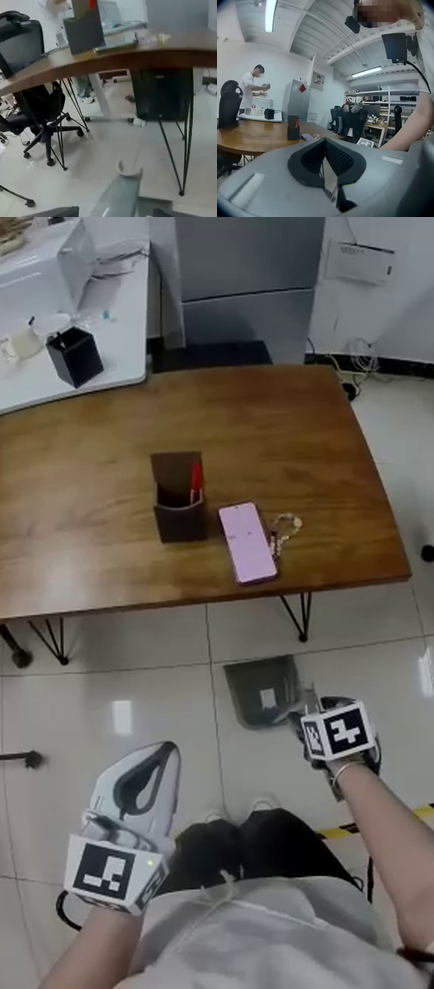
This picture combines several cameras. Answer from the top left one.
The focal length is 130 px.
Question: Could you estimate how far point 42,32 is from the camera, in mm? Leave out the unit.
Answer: 948

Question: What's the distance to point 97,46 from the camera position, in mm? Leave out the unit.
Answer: 335

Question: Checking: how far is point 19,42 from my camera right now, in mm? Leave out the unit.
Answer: 744

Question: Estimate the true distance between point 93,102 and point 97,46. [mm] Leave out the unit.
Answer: 1378

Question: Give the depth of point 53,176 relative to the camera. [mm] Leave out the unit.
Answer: 902

